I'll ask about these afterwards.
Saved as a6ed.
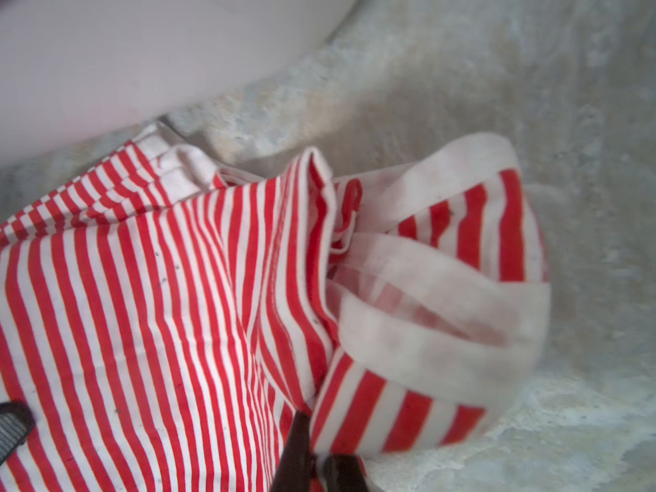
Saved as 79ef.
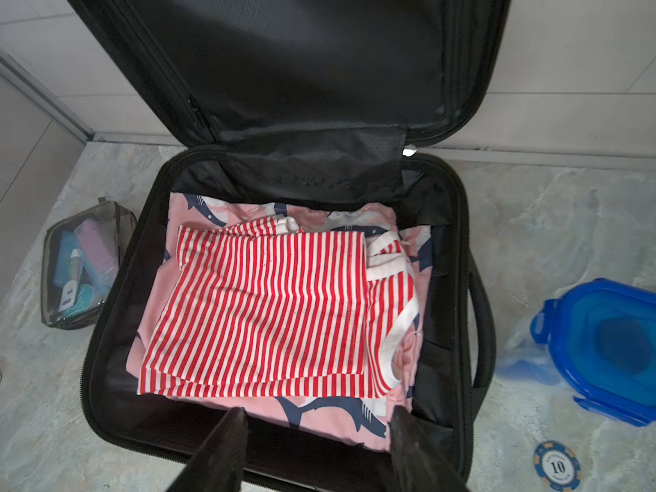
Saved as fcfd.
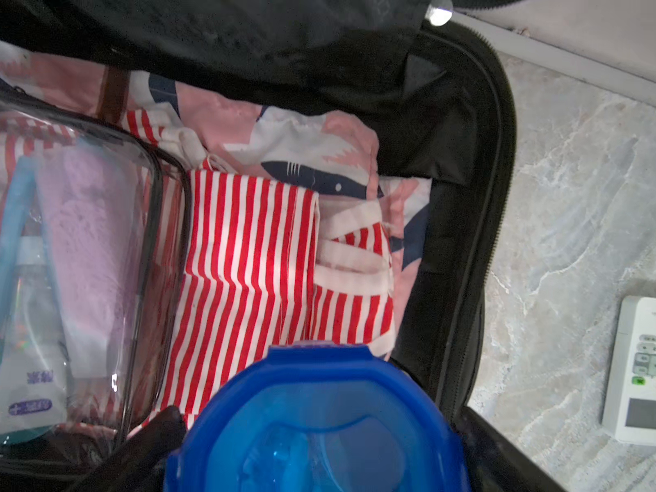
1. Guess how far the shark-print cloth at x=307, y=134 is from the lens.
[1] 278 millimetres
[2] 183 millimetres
[2] 183 millimetres
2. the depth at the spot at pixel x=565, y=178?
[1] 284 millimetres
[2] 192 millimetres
[1] 284 millimetres
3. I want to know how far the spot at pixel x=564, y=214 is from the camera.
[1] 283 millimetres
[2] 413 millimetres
[1] 283 millimetres
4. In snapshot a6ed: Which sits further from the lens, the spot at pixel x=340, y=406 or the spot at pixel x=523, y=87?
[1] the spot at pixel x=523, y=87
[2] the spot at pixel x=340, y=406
[1] the spot at pixel x=523, y=87
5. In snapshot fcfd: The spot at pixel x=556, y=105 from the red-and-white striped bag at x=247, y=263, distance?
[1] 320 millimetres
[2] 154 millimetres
[1] 320 millimetres
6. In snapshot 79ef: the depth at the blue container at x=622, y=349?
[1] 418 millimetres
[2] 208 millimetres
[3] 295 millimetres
[2] 208 millimetres
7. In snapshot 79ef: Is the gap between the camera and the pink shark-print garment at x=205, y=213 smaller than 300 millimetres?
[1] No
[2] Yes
[1] No
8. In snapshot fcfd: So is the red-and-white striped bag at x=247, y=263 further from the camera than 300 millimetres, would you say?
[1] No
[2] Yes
[1] No
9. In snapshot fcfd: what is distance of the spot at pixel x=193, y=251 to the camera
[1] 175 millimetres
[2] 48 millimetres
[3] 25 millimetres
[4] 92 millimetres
[1] 175 millimetres
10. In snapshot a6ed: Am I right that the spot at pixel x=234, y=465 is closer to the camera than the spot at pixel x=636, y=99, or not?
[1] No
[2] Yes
[1] No
